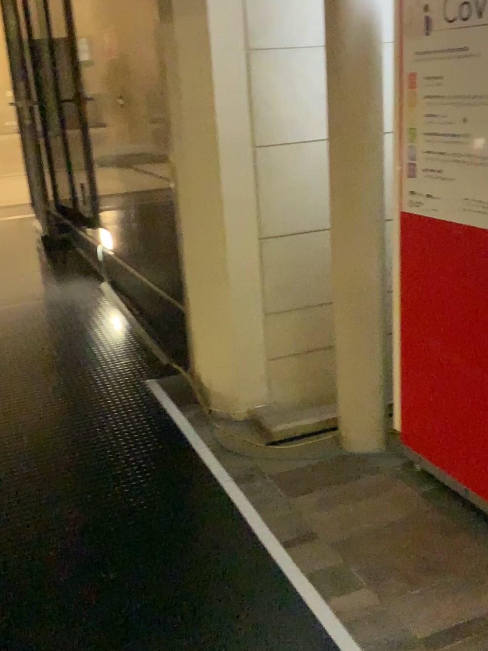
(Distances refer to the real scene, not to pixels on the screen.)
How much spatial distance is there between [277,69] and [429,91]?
0.94 metres

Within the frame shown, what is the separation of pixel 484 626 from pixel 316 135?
2.18m

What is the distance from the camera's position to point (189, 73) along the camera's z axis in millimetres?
3267

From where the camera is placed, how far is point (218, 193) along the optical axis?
3.37 meters

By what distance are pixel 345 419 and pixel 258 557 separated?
94cm

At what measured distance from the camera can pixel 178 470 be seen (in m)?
3.05

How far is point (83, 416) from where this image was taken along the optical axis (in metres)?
3.49

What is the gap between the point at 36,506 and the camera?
2829mm

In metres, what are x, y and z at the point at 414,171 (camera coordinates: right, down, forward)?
(0.61, -0.55, 2.75)

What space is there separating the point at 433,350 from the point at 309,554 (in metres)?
0.86

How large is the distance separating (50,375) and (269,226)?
1.35 metres

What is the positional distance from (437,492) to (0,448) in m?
1.78

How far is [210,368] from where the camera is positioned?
12.2ft

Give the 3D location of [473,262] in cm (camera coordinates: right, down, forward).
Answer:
(76, -21, 253)

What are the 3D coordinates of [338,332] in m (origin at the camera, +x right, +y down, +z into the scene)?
(0.39, 0.03, 3.16)

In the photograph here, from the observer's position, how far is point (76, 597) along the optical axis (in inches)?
92.7

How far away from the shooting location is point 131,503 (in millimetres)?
2832

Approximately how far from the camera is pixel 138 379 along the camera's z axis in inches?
152
